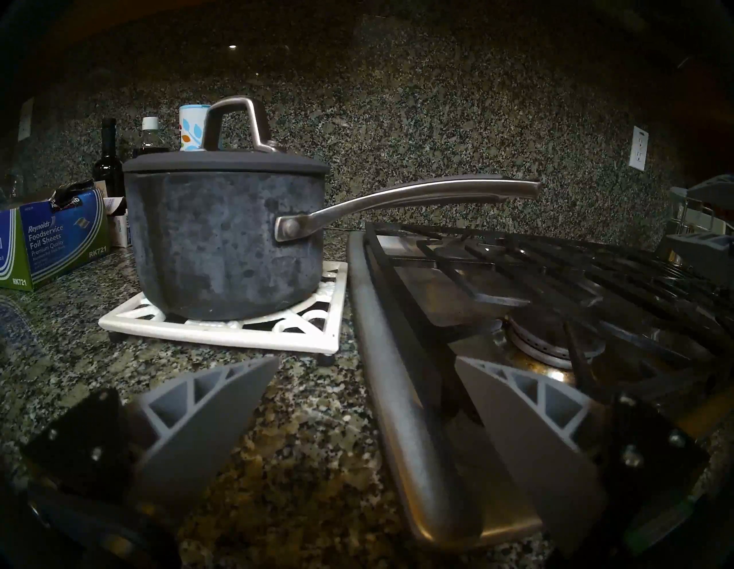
Does the spot at pixel (291, 151) appear deeper in the image than the spot at pixel (278, 543)? Answer yes or no.
yes
What's the distance from my viewpoint to the spot at pixel (405, 244)? Measure in inches.
approx. 16.1 inches
Compute the norm of the vector from the spot at pixel (386, 545) to the spot at pixel (405, 244). Measure in inches.
approx. 14.2 inches
how far away is the spot at pixel (278, 543) from the spot at pixel (417, 505)
Measure in inches.
approx. 2.1 inches
The spot at pixel (386, 545) and the spot at pixel (390, 18): which of them is farther from the lens?
the spot at pixel (390, 18)
